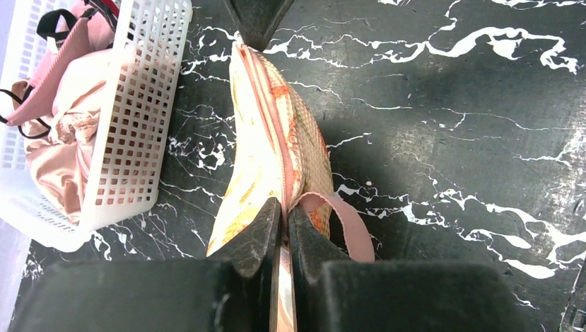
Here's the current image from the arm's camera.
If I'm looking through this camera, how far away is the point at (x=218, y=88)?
35.6cm
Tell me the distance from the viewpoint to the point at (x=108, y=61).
30.1cm
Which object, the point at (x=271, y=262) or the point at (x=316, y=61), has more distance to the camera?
The point at (x=316, y=61)
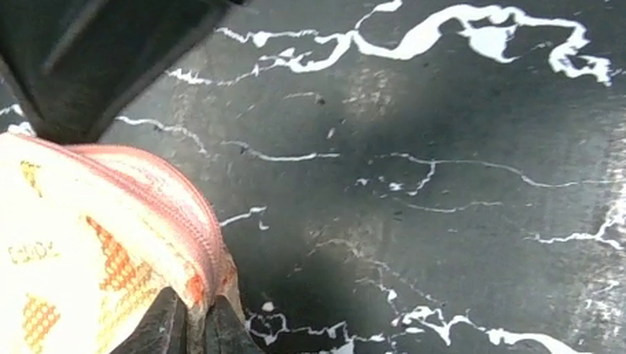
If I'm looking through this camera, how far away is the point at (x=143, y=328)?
10.9cm
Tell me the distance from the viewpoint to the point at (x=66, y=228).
16.9cm
